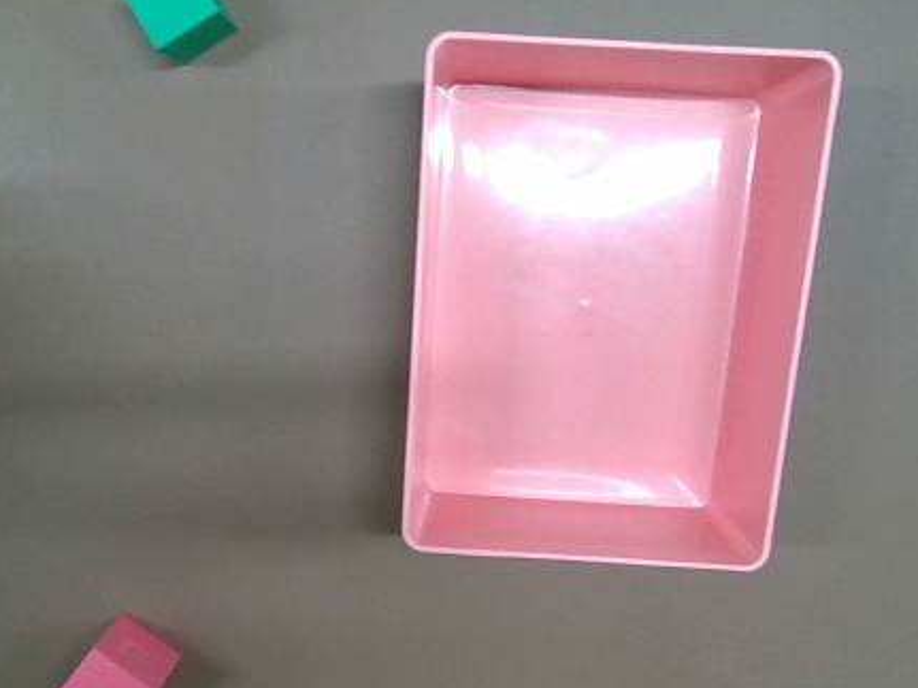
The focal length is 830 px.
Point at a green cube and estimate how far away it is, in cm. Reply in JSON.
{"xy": [173, 1], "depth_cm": 52.4}
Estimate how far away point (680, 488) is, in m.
0.64
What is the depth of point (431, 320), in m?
0.61
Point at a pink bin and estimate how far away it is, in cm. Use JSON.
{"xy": [618, 218], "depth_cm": 59.2}
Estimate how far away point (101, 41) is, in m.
0.58
